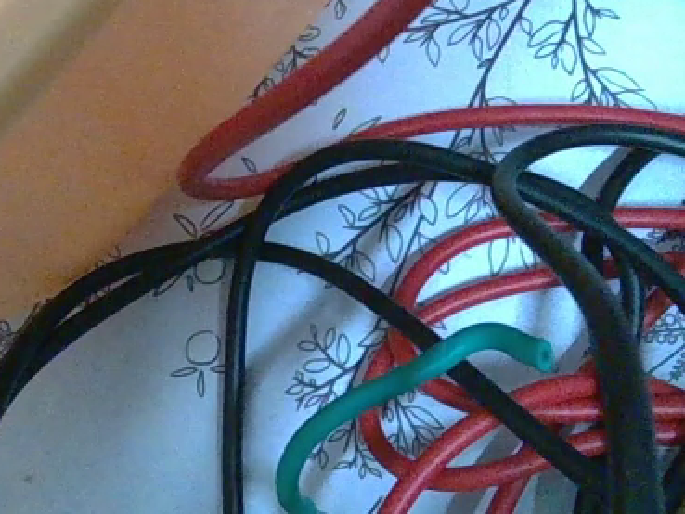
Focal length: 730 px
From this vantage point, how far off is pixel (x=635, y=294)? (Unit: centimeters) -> The depth is 10.5 cm.
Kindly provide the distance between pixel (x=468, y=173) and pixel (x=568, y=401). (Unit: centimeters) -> Looks like 3.5 cm.
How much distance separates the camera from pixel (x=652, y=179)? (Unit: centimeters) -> The depth is 11.4 cm.
